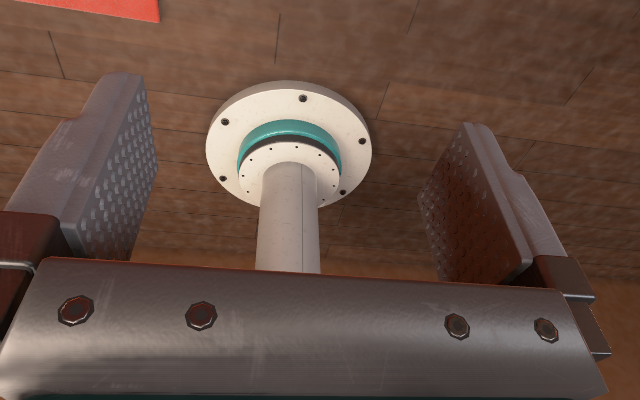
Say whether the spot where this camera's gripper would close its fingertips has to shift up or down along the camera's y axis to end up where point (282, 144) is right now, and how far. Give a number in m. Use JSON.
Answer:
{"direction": "up", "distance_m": 0.140}

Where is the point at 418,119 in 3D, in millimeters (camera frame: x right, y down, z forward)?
(312, -255, 1239)

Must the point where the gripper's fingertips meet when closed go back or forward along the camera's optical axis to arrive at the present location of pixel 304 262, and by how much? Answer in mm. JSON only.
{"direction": "forward", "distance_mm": 823}

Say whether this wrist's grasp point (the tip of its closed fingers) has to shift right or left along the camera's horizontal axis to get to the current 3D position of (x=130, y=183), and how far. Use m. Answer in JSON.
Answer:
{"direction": "left", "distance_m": 0.045}

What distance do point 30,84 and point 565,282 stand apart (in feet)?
4.498

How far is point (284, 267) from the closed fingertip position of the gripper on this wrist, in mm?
822

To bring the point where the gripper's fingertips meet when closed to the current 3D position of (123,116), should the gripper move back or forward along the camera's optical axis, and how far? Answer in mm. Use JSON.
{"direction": "back", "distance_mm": 35}

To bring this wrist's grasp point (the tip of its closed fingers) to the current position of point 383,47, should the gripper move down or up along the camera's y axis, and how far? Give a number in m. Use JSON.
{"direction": "up", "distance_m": 0.391}

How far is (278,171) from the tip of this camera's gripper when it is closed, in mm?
1022

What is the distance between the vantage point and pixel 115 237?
0.095m

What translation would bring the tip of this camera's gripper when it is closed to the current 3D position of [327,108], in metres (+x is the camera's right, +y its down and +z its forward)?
(0.027, -0.248, 1.009)

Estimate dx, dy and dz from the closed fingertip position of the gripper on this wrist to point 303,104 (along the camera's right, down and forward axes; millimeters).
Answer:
(-42, -256, 995)

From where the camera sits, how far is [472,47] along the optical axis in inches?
41.75

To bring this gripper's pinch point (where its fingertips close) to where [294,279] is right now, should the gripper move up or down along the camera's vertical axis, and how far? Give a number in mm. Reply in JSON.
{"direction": "down", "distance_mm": 32}

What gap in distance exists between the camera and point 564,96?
119.3 cm

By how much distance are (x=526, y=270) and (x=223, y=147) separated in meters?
1.211

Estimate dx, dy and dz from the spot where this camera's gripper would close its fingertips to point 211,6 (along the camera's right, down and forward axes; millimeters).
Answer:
(-259, -453, 824)

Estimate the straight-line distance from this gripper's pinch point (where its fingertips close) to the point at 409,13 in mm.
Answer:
993

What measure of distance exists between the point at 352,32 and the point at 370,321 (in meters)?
1.056

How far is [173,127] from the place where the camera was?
122.7 centimetres
